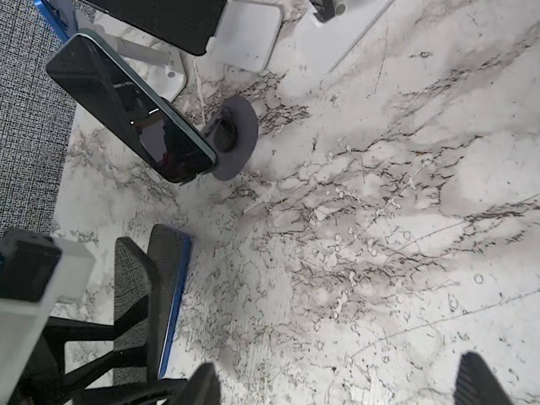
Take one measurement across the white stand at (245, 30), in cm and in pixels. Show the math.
True size ≈ 6.8 cm
Edge pixels: (233, 65), (255, 3)
Size in the image = sqrt((255 - 233)^2 + (65 - 3)^2) = 66 px
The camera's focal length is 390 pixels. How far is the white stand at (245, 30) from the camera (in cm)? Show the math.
Depth = focal length * true size / size in the image = 390 * 6.8 / 66 = 40.2 cm
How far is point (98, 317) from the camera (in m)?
0.521
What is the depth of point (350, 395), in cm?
28.3
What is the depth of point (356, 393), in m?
0.281
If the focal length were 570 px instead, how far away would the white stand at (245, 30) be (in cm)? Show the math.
Depth = focal length * true size / size in the image = 570 * 6.8 / 66 = 58.7 cm
